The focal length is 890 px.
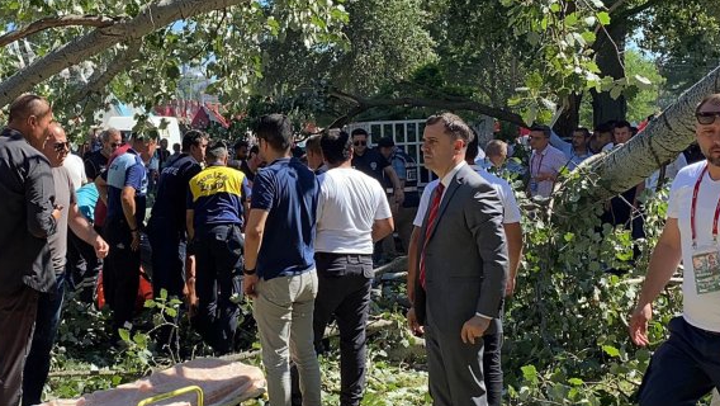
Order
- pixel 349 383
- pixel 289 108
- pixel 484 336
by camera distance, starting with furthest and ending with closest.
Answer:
pixel 289 108, pixel 349 383, pixel 484 336

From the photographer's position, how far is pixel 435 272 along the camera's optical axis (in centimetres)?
424

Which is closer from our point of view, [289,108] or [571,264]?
[571,264]

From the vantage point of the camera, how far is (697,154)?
1170 centimetres

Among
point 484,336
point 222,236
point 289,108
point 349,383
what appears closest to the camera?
point 484,336

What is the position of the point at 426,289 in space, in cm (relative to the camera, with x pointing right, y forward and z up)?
(31, 432, -41)

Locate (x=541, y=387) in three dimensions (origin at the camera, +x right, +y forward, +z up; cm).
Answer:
(115, 589, -118)

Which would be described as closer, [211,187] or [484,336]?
[484,336]

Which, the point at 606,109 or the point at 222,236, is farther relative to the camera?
the point at 606,109

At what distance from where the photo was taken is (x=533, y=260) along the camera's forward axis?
6520mm

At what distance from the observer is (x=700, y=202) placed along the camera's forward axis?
12.5 ft

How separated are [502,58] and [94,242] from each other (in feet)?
121

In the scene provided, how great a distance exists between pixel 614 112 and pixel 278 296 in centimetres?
1513

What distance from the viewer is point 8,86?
16.6ft

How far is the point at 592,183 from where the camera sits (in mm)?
6633

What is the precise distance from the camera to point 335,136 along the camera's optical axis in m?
5.59

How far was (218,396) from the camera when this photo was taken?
16.1ft

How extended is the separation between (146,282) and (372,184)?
9.67 feet

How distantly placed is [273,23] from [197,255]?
6.24ft

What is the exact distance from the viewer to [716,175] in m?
3.78

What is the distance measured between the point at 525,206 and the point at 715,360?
315 cm

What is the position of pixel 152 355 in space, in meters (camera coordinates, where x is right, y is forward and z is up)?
(-1.52, 6.39, -1.12)

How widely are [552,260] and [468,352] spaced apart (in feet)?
8.15
